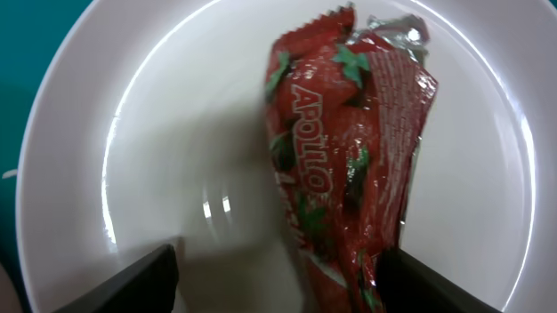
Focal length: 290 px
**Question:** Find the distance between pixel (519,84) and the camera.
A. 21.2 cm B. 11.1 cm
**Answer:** B

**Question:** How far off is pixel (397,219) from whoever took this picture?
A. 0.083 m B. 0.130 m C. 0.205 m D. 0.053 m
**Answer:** A

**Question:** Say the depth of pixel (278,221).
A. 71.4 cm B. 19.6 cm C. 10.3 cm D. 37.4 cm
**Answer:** C

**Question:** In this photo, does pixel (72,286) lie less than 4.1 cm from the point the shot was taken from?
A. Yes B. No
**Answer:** B

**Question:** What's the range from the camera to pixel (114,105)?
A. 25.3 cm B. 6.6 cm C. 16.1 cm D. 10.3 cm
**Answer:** D

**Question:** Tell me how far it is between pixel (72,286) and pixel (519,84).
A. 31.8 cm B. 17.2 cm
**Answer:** B

